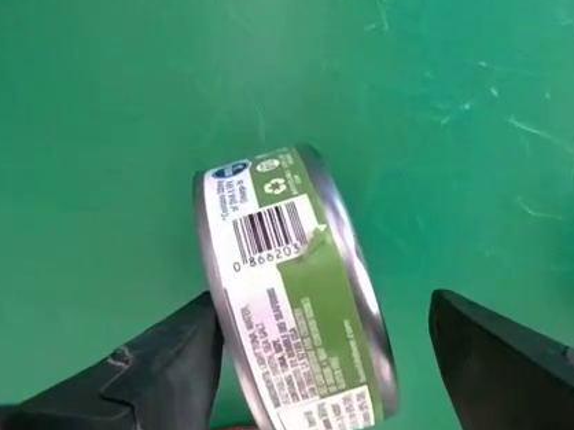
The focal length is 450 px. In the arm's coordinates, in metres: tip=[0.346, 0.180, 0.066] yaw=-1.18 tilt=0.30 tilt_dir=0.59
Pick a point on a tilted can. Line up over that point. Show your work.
Tilted can: pixel (291, 302)
Where the gripper would land: (338, 313)
Gap right in the picture ~ -0.011 m
Gap up in the picture ~ 0.005 m
Picture right, in the arm's axes = (cos(yaw), sin(yaw)) = (cos(-1.18), sin(-1.18)) = (0.381, -0.925)
Picture up, in the arm's axes = (-sin(yaw), cos(yaw)) = (0.925, 0.381)
Move = gap right * picture right + gap up * picture up = -0.011 * (0.381, -0.925) + 0.005 * (0.925, 0.381) = (0.000, 0.012) m
New position = tip + move = (0.346, 0.180) + (0.000, 0.012) = (0.346, 0.192) m
Length of the move = sqrt(0.000**2 + 0.012**2) = 0.012 m
Lined up to begin with (within 0.02 m)? 0.012 < 0.02, so yes
